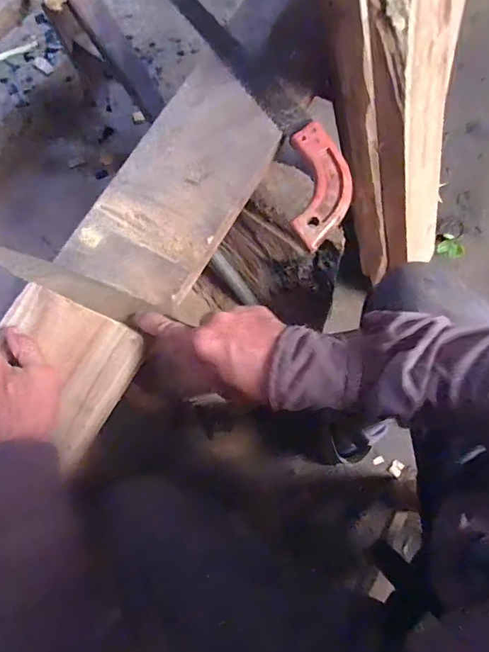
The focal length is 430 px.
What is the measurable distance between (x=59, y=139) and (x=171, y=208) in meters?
0.818

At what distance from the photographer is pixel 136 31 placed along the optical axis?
1234mm

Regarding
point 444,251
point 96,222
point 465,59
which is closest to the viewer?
point 96,222

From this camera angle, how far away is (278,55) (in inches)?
21.81

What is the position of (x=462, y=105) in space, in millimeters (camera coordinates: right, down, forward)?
(664, -674, 1366)

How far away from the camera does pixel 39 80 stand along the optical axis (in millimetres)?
1165

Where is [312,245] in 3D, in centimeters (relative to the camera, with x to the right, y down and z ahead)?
(7.3, -8.7, 47.0)

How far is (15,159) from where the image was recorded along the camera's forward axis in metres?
1.096

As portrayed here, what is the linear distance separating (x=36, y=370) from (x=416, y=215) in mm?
620

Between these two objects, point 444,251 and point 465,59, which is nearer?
point 444,251

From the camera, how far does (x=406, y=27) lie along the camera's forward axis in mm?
445

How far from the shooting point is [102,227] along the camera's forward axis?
487 millimetres

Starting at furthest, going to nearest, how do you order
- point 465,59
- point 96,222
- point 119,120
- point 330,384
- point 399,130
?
point 465,59 → point 119,120 → point 399,130 → point 96,222 → point 330,384

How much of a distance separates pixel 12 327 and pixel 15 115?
100.4cm

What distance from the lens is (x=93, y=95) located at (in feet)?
3.739

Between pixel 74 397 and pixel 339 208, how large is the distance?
1.106 feet

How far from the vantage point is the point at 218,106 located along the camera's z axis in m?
0.537

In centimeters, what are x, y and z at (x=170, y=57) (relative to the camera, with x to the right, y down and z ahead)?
(-20.0, -71.9, 116.6)

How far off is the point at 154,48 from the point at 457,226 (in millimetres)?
934

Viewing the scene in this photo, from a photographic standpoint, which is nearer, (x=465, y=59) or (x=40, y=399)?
(x=40, y=399)

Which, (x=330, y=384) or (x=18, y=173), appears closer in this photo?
(x=330, y=384)

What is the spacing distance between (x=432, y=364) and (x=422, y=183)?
482 millimetres

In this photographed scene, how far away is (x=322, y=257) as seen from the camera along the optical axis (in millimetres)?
603
